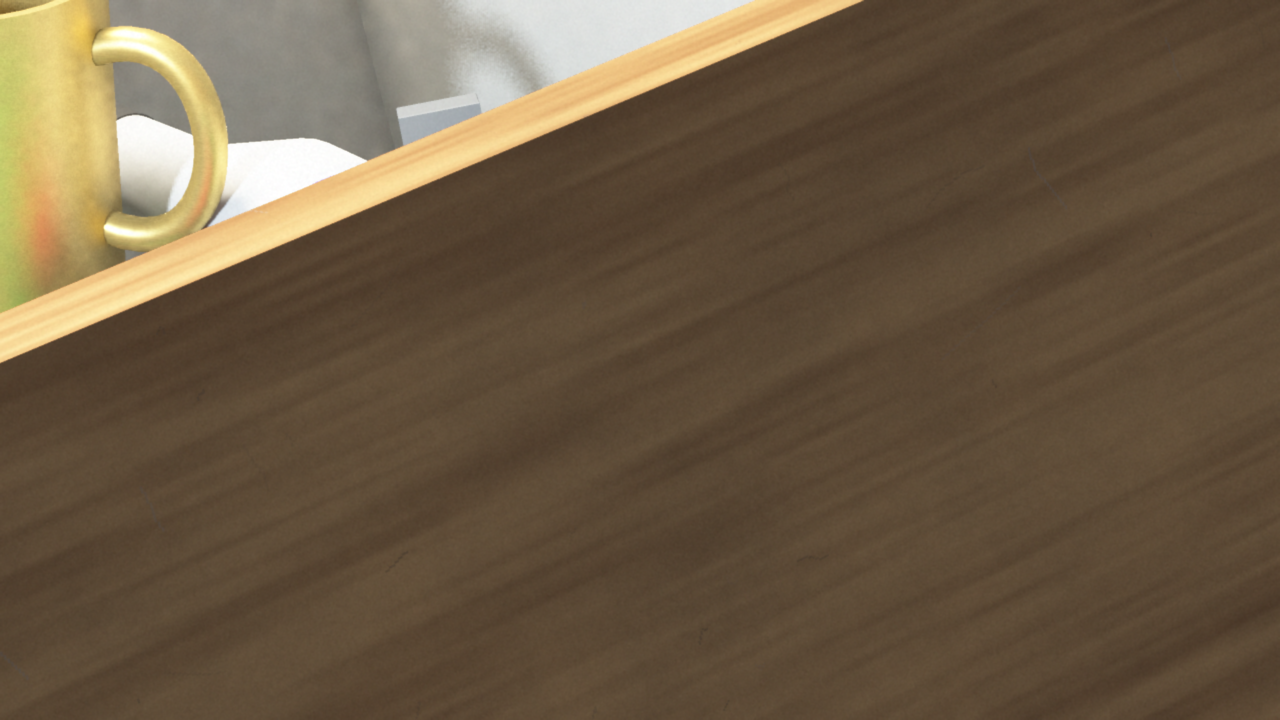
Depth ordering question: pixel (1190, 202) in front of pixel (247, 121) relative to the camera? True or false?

true

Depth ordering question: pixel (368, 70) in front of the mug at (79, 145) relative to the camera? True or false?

false

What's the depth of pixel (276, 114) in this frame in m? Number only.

1.40

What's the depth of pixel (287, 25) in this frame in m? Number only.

1.40

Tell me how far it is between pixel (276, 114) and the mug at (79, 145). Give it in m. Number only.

0.19

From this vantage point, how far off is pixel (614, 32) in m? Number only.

1.32

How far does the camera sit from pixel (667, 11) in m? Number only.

1.30

